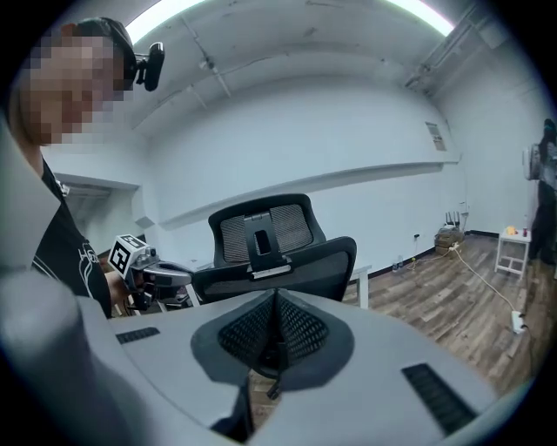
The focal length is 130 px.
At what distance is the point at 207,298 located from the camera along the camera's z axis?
345mm

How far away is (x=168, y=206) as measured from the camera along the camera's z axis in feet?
5.183

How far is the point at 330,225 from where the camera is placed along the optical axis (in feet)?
4.811

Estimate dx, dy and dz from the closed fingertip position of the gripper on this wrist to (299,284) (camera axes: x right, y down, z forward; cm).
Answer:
(6.7, 11.3, 23.4)

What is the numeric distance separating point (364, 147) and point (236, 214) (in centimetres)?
175.1

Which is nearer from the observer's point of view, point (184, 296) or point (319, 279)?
point (319, 279)

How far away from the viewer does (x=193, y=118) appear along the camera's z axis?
56.15 inches

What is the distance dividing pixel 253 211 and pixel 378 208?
1710 mm

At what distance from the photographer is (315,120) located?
1313mm

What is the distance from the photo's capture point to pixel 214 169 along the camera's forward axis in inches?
57.89

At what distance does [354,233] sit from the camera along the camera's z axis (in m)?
1.455

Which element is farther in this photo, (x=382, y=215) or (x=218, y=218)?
(x=382, y=215)

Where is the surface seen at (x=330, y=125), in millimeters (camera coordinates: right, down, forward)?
(627, -1181, 1303)

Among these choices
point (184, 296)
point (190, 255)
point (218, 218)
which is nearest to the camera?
point (218, 218)

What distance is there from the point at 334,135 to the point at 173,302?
2.733 metres

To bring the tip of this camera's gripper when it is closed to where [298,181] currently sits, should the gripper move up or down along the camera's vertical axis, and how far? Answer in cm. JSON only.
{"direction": "up", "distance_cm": 52.7}

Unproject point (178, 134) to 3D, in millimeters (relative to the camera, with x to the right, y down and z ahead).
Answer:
(-1487, -1343, 1464)

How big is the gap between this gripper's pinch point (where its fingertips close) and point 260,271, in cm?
17.9

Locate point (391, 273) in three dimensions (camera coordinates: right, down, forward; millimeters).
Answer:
(1619, 701, 1473)

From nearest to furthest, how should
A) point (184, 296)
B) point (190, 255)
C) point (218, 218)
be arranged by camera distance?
point (218, 218)
point (184, 296)
point (190, 255)

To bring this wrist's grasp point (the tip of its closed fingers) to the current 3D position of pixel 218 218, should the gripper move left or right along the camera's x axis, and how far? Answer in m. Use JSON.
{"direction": "left", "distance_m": 0.147}

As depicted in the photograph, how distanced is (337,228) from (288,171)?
868mm

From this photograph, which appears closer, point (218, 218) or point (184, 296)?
point (218, 218)

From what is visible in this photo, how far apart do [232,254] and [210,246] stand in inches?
60.01

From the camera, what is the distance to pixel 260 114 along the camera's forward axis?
4.466 feet

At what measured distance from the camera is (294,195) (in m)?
0.313

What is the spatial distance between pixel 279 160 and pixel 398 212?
1667 millimetres
